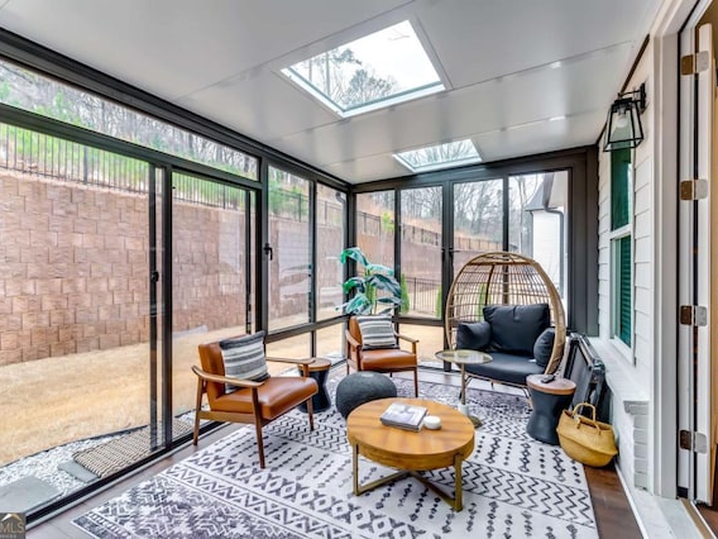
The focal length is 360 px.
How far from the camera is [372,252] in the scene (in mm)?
5217

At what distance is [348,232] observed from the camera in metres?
5.25

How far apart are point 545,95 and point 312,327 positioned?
3.33 metres

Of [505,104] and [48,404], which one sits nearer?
[48,404]

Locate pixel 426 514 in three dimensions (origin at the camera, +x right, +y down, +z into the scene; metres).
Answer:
(0.37, 1.34, 1.96)

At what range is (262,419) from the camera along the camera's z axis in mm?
2514

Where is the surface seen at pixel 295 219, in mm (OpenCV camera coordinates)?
(-763, -592, 4210)

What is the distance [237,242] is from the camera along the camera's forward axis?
11.1 feet

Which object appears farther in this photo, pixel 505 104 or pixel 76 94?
pixel 505 104

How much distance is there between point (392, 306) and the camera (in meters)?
4.93

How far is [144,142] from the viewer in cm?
254

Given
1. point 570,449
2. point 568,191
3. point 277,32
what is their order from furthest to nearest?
point 568,191 > point 570,449 > point 277,32

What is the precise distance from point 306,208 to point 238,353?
2173 mm

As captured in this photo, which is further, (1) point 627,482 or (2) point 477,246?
(2) point 477,246

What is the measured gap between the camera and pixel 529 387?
9.63ft

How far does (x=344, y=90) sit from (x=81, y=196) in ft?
6.28

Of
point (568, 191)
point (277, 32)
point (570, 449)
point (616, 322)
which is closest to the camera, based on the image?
point (277, 32)

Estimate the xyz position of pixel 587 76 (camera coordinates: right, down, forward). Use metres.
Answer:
(1.51, -1.28, 2.40)

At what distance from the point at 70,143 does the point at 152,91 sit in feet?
2.21

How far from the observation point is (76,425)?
2196 mm

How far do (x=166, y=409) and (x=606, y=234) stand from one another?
4137mm

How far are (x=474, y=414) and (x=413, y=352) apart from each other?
895 millimetres

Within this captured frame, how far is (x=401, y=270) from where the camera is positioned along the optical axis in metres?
4.99
